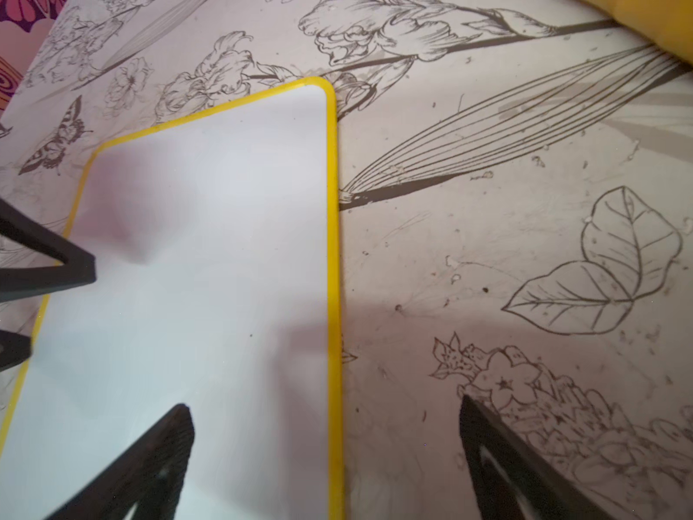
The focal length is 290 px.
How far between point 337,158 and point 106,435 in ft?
0.619

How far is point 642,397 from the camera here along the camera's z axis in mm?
104

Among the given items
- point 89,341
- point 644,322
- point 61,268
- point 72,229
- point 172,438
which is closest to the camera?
point 172,438

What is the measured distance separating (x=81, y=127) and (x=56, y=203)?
0.075 metres

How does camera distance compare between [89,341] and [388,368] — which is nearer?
[388,368]

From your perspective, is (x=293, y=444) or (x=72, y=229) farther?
(x=72, y=229)

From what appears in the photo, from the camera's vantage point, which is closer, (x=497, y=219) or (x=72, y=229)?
(x=497, y=219)

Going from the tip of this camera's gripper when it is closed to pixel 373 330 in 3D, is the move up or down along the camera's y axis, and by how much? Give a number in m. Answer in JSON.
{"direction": "up", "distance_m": 0.020}

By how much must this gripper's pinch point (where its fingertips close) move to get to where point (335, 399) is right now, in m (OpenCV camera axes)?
(0.001, 0.007, 0.031)

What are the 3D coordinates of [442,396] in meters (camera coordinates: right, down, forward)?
(0.037, 0.050, 0.118)

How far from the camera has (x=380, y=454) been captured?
0.117 m

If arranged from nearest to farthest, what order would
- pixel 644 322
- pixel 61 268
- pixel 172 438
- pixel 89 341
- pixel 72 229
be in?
pixel 172 438, pixel 644 322, pixel 61 268, pixel 89 341, pixel 72 229

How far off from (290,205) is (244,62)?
0.131 meters

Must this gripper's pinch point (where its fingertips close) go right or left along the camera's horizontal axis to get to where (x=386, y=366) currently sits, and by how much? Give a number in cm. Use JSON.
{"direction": "right", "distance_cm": 2.3}

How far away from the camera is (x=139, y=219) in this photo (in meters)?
0.194

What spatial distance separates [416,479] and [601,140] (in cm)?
15.1

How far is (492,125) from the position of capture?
0.484ft

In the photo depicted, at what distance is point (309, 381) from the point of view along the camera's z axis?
13.2 centimetres

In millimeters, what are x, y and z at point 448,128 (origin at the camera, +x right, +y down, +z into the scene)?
(52, -63, 153)

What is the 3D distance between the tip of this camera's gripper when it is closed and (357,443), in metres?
0.033

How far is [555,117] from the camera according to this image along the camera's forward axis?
0.141m

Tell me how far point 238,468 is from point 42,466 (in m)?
0.127

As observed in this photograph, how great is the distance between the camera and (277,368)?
13.7 centimetres

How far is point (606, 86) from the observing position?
5.47 inches

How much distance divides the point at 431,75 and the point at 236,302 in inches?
6.29

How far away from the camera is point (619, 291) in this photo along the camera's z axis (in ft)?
0.375

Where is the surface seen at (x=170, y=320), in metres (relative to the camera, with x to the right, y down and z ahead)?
(-0.101, 0.032, 0.161)
